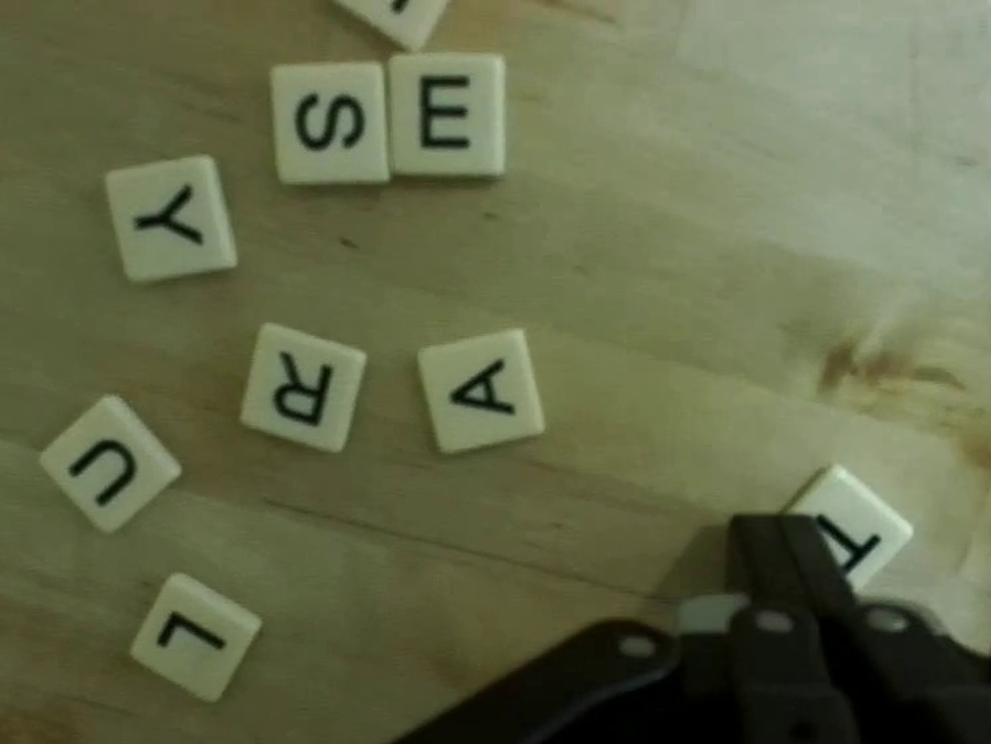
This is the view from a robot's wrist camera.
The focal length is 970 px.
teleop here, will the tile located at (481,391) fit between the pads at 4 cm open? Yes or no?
yes
